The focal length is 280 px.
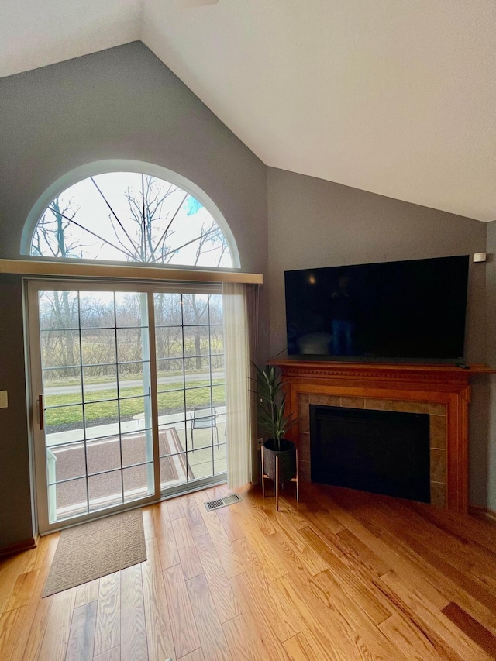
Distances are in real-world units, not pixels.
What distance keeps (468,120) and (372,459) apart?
8.62ft

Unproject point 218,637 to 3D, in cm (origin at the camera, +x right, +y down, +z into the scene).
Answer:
(-15, 157, 144)

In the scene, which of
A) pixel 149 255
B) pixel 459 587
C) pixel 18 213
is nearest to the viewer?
pixel 459 587

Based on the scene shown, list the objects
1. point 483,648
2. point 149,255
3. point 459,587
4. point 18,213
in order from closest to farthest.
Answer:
point 483,648 → point 459,587 → point 18,213 → point 149,255

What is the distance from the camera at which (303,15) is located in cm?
147

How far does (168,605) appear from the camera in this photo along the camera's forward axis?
1621 millimetres

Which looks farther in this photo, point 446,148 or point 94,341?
point 94,341

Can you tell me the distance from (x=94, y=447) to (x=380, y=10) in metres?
3.31

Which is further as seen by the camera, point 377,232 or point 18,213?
point 377,232

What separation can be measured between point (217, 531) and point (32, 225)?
277 cm

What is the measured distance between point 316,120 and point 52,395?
2.91m

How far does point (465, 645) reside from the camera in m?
1.38

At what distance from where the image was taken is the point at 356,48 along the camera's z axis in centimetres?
145

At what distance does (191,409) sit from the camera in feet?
9.16

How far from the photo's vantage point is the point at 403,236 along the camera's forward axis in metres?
2.50

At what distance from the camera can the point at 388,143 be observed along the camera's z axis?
1.87 metres

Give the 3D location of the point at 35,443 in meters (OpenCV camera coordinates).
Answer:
(-1.64, 0.87, 2.17)

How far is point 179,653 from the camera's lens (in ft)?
4.49

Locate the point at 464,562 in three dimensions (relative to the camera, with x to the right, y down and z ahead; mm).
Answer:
(1444, 1544, 1873)

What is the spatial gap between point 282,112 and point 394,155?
2.91 feet

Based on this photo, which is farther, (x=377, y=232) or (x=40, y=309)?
(x=377, y=232)

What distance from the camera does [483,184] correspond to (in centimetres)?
189

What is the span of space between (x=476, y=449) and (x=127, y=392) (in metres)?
3.02
